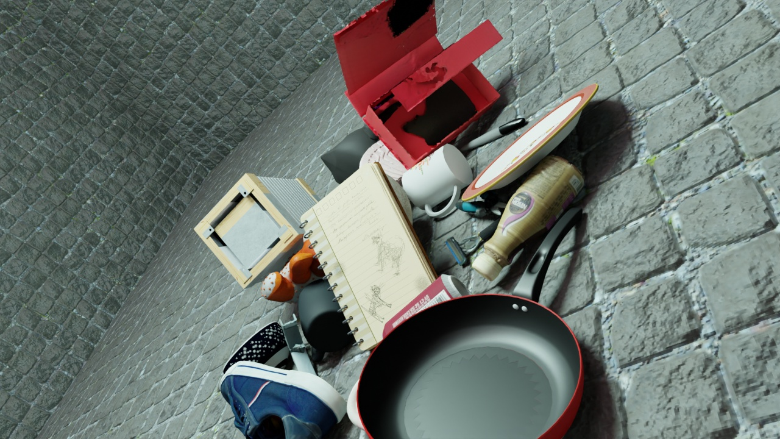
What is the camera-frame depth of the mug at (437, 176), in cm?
90.4
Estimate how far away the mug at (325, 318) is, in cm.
87.6
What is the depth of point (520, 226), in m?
0.644
